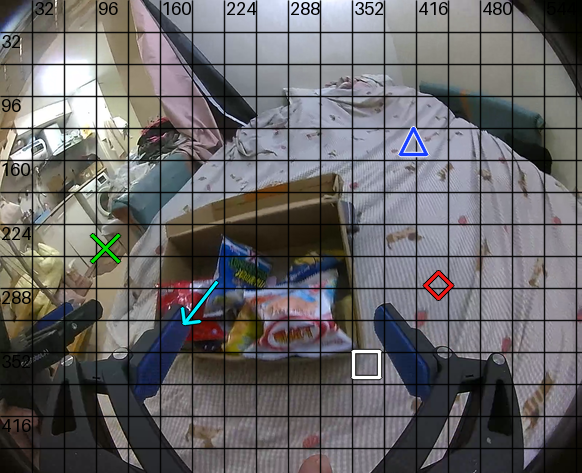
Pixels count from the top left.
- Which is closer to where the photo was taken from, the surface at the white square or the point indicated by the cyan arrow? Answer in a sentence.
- The closer one is the point indicated by the cyan arrow.
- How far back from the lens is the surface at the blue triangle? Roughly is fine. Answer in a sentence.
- The depth is 59 cm.
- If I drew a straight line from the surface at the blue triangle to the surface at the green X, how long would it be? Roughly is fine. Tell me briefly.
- Around 307 cm.
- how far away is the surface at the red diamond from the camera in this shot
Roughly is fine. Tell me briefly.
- Approximately 27 cm.
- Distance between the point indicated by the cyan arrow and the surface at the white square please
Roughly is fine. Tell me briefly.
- About 24 cm, straight-line.
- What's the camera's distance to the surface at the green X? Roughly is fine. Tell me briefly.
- Maybe 215 cm.
